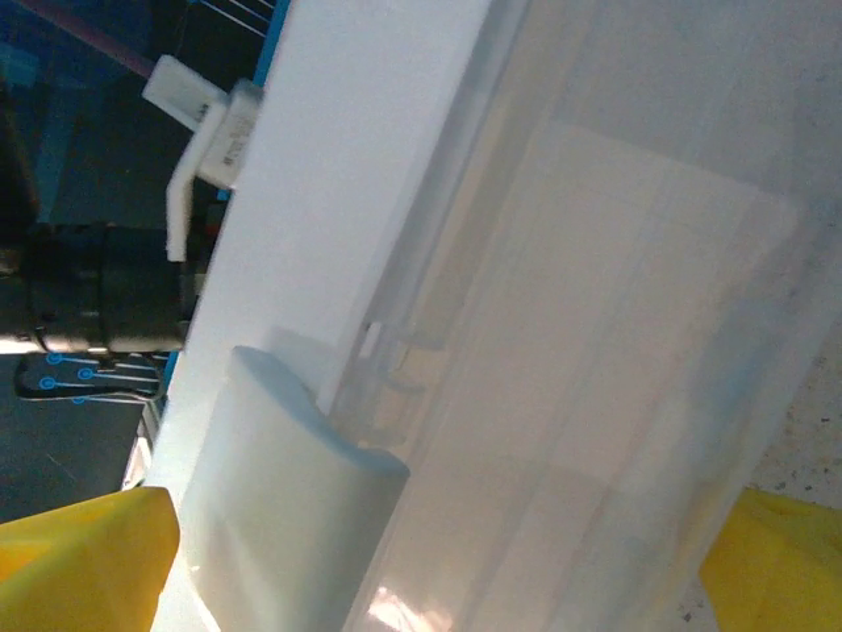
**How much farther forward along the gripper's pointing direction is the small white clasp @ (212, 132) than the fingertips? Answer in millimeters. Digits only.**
142

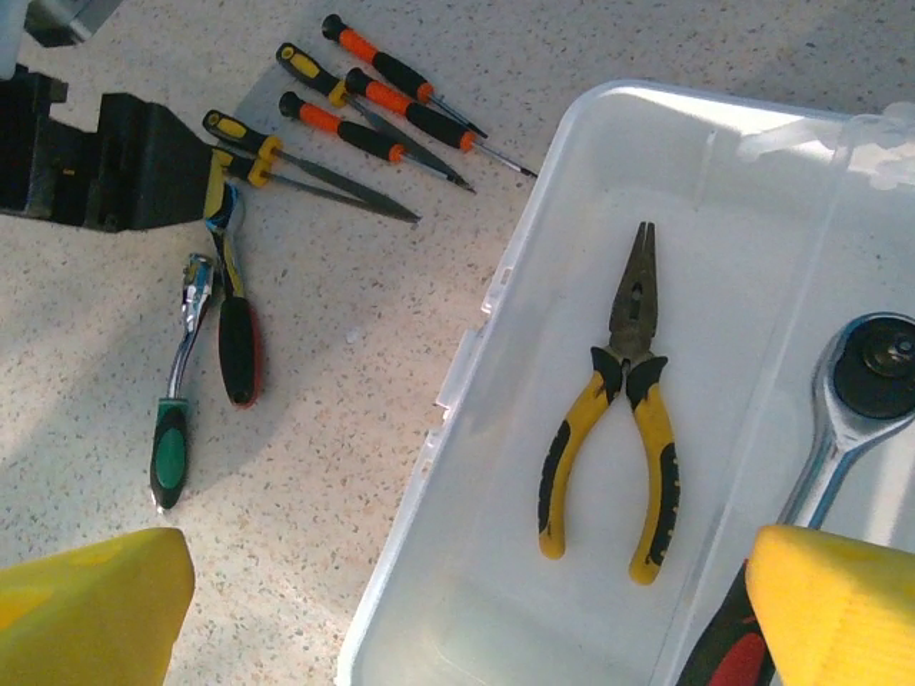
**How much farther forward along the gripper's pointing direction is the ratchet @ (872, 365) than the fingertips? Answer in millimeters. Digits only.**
73

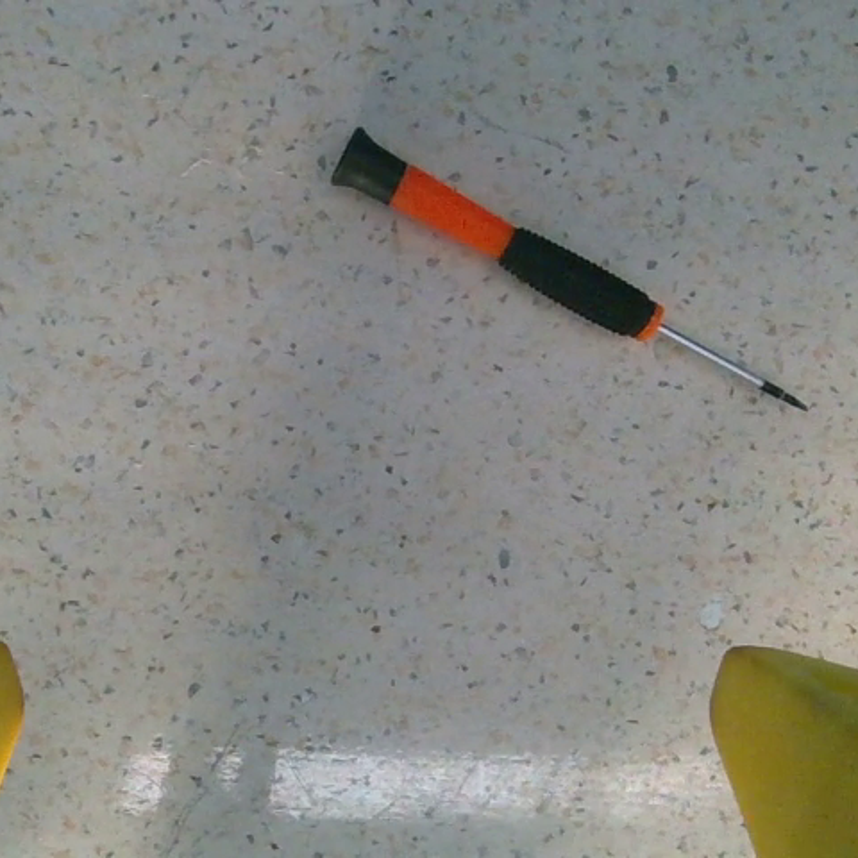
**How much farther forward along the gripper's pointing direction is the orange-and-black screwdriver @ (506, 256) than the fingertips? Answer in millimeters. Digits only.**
114

